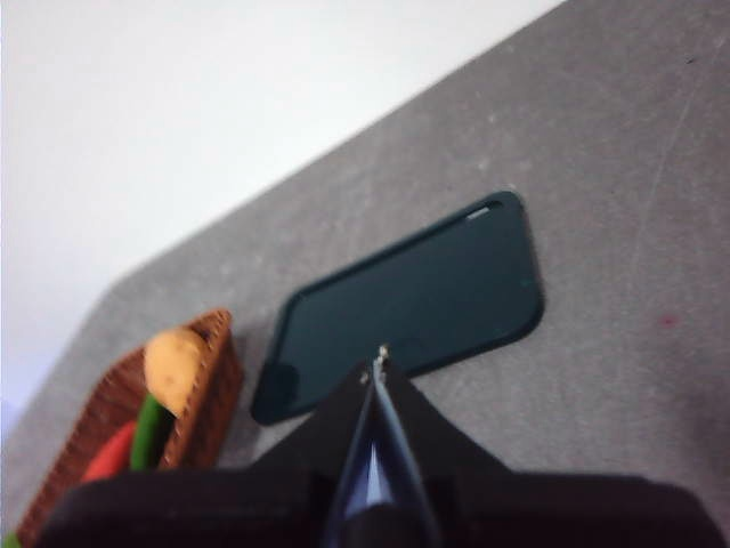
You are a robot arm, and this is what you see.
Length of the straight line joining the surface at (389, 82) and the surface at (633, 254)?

about 0.526m

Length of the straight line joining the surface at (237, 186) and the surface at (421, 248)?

about 0.535m

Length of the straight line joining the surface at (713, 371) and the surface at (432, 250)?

about 0.245m

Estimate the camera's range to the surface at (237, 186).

about 0.912m

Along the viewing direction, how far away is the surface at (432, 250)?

about 0.464m

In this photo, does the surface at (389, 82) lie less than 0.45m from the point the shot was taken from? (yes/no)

no

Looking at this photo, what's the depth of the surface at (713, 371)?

about 0.260m

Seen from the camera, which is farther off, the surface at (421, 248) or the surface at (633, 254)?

the surface at (421, 248)

